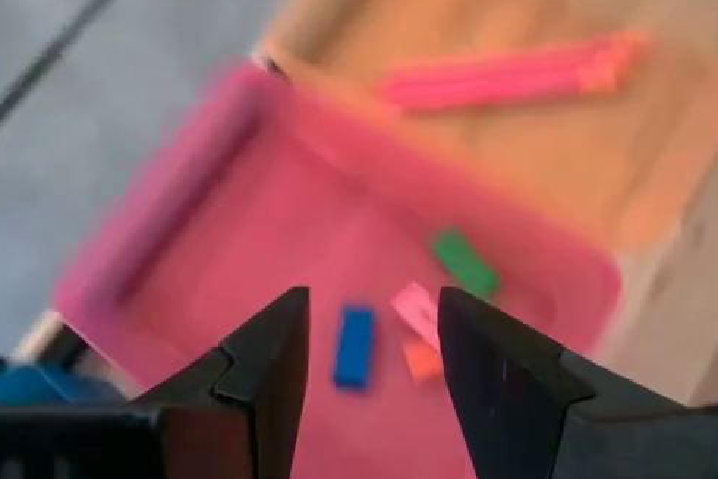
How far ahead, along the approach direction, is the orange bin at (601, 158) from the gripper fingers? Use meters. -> about 0.21 m
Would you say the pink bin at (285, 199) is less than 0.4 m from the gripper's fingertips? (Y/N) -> Y
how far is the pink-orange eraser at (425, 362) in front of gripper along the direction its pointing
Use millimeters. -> about 137 mm
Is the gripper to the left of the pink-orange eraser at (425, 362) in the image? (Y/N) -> Y
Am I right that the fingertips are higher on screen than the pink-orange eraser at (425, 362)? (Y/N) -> Y
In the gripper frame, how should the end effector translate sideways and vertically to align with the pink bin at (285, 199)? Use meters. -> left: 0.05 m, down: 0.04 m
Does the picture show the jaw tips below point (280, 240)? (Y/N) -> Y
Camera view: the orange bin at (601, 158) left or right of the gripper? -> right
